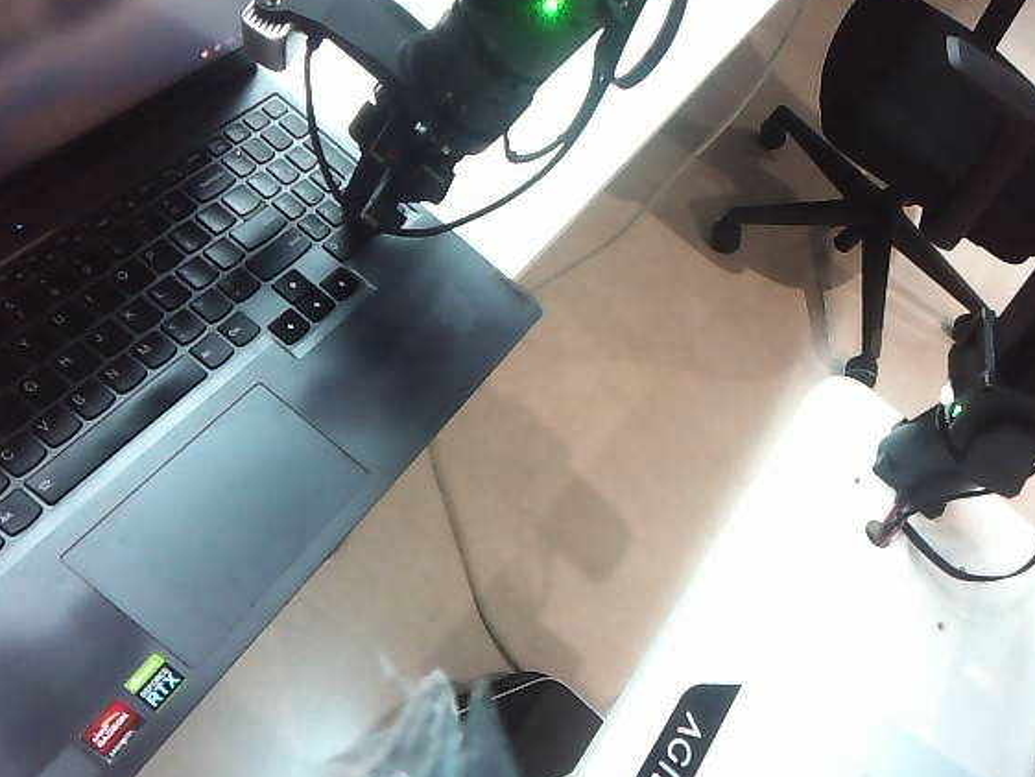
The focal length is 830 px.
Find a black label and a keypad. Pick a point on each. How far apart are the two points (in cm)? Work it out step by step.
Black label: at (676, 761), depth ~ 44.5 cm
Keypad: at (309, 242), depth ~ 48.5 cm
Offset in the image plane ~ 34.8 cm
Depth offset = 48.5 - 44.5 = 4.0 cm
Straight-line distance = sqrt(offset in the image plane**2 + depth offset**2) = sqrt(34.8**2 + 4.0**2) = 35.0 cm
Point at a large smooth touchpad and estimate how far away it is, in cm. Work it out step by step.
Location: (216, 502)
Edge pixels: (136, 620), (309, 426)
Size in the image = sqrt((309 - 136)**2 + (620 - 426)**2) = 260 px
Physical size ~ 11.8 cm
Distance from the camera = focal length * physical size / size in the image = 830 * 11.8 / 260 = 37.7 cm
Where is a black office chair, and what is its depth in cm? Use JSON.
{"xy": [943, 133], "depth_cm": 145.1}
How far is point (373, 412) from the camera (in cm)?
45.2
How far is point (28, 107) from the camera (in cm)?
39.9
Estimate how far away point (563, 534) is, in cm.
132.0
